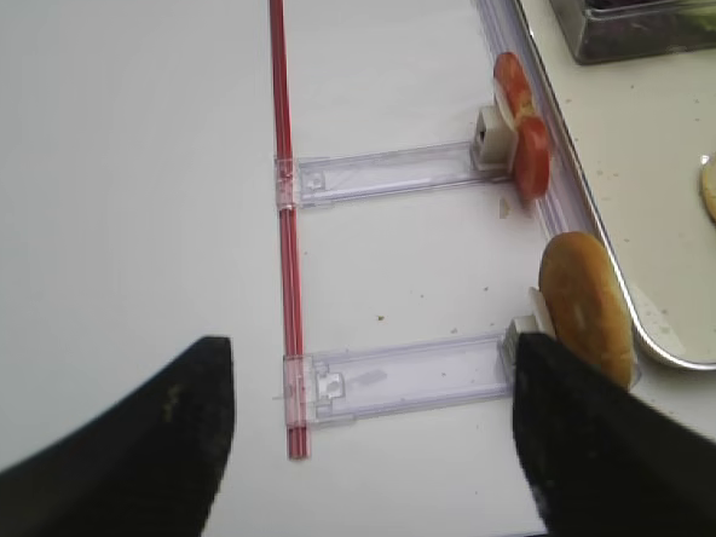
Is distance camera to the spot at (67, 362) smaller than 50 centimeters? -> yes
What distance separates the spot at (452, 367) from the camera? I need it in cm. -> 33
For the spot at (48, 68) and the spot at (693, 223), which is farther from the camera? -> spot at (48, 68)
